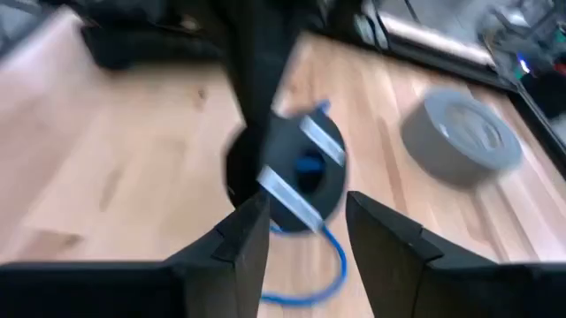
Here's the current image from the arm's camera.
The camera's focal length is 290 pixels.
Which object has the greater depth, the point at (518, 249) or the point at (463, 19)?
point at (463, 19)
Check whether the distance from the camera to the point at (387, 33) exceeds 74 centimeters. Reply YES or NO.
NO
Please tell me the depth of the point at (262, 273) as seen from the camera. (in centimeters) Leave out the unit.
8.9
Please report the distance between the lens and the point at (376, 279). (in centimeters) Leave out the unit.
7.9
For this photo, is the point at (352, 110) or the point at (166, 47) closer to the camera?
point at (166, 47)
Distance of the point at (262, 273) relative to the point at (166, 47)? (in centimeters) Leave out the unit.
28.6
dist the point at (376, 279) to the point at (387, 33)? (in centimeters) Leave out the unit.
53.6
